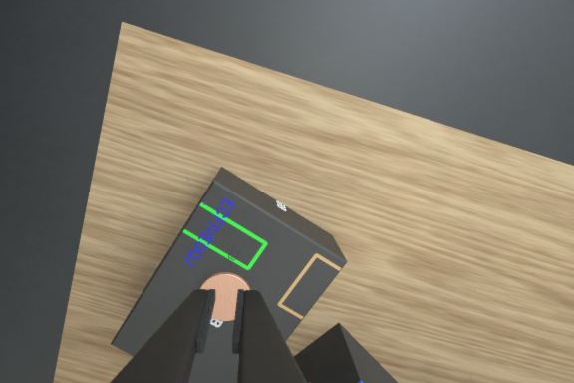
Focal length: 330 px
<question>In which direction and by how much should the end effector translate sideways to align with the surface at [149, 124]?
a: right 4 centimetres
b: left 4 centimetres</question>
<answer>b</answer>
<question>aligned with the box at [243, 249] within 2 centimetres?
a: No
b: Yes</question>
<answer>b</answer>
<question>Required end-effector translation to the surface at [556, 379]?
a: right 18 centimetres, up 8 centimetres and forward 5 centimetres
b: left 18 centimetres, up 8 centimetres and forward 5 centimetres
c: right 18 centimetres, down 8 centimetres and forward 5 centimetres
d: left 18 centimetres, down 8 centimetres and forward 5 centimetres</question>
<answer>c</answer>
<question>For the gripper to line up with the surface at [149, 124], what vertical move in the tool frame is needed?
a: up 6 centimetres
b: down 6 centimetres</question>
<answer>a</answer>
